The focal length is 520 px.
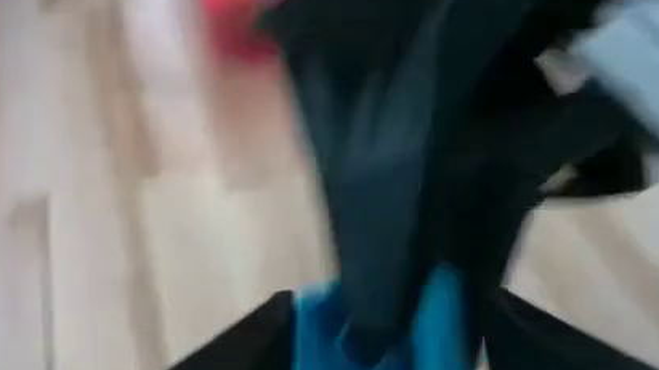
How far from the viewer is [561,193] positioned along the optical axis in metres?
0.18

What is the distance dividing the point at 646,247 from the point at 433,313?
0.23m

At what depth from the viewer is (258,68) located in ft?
1.13

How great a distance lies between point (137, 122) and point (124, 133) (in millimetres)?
11

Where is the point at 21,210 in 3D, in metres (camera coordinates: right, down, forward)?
(-0.148, 0.013, 0.253)

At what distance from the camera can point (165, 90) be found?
1.058ft

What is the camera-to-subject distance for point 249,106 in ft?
1.05

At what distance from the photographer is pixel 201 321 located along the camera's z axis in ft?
0.73

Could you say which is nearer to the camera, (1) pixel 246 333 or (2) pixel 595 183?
(1) pixel 246 333

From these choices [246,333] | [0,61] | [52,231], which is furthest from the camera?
[0,61]

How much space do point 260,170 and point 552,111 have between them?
0.19 meters

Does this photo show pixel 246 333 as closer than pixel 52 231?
Yes

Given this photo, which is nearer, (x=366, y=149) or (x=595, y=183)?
(x=366, y=149)

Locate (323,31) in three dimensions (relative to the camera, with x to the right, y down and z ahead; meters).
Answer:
(-0.001, -0.032, 0.110)

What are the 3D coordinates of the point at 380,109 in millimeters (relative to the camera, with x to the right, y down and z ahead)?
(10, -14, 99)

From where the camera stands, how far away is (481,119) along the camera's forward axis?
0.409 ft

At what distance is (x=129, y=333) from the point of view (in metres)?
0.22

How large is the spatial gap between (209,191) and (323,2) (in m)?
0.18

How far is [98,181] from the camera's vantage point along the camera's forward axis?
270 mm

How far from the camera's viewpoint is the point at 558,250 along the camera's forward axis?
0.876 ft

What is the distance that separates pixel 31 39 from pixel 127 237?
17.9cm

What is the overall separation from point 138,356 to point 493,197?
0.536 feet

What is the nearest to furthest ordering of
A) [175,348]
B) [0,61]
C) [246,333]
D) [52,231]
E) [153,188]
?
[246,333]
[175,348]
[52,231]
[153,188]
[0,61]
